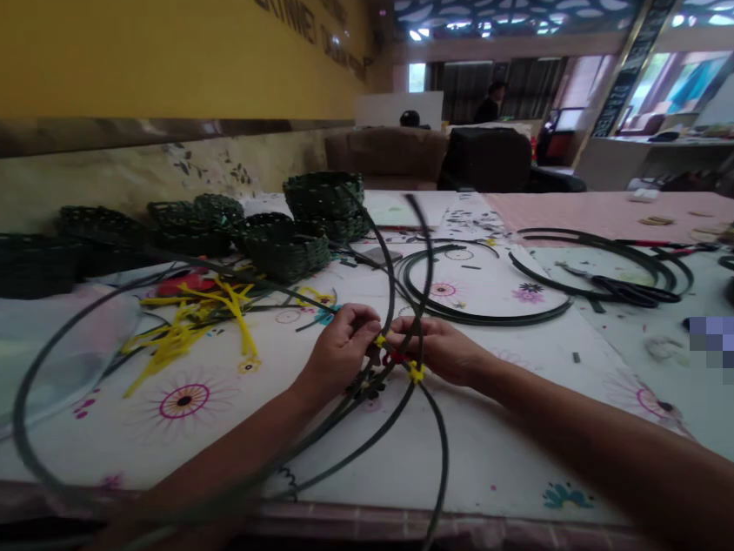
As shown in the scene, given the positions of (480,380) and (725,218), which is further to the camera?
(725,218)

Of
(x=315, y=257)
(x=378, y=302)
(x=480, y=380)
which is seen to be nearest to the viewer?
(x=480, y=380)

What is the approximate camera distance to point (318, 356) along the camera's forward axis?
274mm

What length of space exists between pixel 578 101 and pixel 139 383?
687.3 centimetres

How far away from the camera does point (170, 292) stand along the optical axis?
55.6 cm

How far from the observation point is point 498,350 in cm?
35.9

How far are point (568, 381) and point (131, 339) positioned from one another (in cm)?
61.9

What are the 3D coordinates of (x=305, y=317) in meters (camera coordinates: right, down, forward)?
(-0.100, 0.094, 0.459)

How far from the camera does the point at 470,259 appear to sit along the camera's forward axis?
601 millimetres

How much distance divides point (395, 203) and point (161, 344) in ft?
2.630

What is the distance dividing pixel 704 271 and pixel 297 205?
2.882 ft

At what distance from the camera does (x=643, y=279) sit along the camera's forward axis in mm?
497

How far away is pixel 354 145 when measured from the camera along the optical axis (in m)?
1.610

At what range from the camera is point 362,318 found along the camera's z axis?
12.47 inches

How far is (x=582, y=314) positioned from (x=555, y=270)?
0.555 feet

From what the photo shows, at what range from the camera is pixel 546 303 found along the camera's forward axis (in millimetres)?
445

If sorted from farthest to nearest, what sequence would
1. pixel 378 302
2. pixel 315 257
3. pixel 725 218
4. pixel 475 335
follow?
pixel 725 218
pixel 315 257
pixel 378 302
pixel 475 335

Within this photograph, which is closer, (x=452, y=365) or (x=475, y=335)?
(x=452, y=365)

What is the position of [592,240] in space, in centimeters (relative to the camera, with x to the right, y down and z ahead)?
(57.9, -11.8, 65.8)

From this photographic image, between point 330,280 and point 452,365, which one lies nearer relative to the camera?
point 452,365

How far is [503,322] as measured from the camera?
0.410 metres

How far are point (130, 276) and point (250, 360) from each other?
441 mm

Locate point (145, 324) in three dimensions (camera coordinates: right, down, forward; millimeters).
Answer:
(-367, 110, 475)
